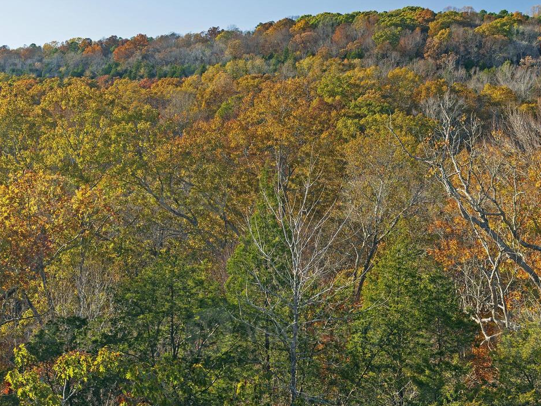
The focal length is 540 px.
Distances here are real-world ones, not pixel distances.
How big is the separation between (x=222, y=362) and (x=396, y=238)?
33.4 feet

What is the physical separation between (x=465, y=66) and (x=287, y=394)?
69.0 m

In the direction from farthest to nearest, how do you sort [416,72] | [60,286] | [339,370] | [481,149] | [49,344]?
[416,72] → [481,149] → [60,286] → [339,370] → [49,344]

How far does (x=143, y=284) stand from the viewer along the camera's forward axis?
12002 mm

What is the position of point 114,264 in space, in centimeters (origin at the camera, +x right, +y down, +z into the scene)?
(-602, 238, 2032)

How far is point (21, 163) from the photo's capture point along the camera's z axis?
26.1 meters

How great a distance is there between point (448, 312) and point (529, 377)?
6.82ft

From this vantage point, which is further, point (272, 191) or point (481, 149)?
point (481, 149)

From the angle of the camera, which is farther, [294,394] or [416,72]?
[416,72]

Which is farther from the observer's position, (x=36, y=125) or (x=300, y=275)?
(x=36, y=125)

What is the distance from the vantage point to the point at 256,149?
28707 mm

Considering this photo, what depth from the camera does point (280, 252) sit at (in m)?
14.1

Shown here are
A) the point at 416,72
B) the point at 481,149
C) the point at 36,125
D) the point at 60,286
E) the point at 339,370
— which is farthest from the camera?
the point at 416,72

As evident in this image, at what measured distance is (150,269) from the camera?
12682 mm

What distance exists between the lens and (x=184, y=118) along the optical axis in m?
44.6

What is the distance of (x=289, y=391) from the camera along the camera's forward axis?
37.8ft

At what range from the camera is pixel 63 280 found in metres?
18.3

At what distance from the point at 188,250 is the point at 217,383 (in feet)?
49.5

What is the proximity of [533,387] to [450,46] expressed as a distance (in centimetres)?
6949

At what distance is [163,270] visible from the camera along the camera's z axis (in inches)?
479

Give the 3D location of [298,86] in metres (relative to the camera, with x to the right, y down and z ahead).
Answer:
(1.88, -7.95, 36.97)

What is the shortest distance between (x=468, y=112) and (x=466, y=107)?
1.52 metres

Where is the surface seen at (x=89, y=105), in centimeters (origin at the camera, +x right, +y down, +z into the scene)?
(-907, -488, 2667)
